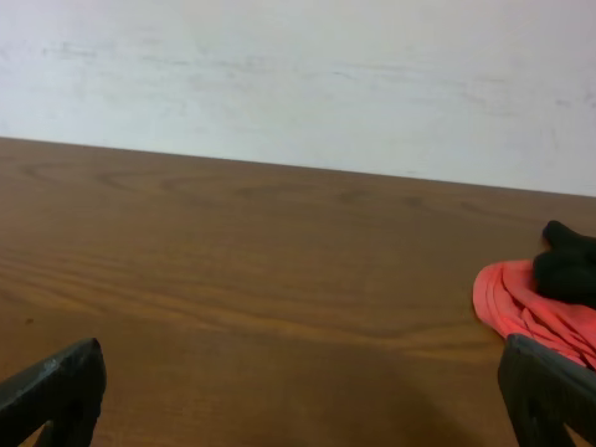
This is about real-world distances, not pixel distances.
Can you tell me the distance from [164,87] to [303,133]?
0.699 ft

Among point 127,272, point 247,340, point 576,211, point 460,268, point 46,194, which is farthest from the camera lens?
point 576,211

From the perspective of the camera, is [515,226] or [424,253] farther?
[515,226]

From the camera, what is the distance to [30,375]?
0.073 metres

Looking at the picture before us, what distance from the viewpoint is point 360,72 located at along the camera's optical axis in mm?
541

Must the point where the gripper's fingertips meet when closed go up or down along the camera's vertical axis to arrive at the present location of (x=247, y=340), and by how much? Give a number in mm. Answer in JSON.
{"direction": "down", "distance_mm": 58}

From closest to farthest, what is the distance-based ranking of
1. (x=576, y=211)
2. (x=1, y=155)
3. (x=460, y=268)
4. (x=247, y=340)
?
1. (x=247, y=340)
2. (x=460, y=268)
3. (x=576, y=211)
4. (x=1, y=155)

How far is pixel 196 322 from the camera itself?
1.091 feet

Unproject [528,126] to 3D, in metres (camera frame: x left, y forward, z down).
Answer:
(-0.316, 0.548, -0.134)

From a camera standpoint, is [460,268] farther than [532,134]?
No

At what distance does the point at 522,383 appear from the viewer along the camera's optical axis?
8.7cm

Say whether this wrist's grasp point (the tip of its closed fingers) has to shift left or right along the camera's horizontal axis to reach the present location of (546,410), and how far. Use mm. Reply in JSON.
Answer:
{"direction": "right", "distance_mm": 50}

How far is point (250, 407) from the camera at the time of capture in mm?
269

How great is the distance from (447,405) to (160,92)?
1.768ft

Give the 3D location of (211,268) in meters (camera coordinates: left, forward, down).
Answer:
(0.084, 0.394, 0.044)

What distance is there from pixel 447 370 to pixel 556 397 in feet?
0.829

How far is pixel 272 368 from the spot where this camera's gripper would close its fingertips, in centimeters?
21.7

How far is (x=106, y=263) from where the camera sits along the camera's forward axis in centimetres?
38.9

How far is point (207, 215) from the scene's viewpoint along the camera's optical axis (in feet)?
1.574

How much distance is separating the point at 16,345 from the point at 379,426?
0.269 m

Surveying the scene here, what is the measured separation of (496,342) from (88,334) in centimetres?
32.9

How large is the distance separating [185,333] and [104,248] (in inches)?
5.95

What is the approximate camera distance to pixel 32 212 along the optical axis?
461 millimetres

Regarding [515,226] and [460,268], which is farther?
[515,226]

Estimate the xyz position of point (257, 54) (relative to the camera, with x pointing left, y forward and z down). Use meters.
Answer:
(0.055, 0.545, -0.231)

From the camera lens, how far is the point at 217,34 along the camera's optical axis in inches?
21.22

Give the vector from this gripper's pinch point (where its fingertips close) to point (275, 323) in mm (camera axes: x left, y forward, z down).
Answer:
(19, 242, 49)
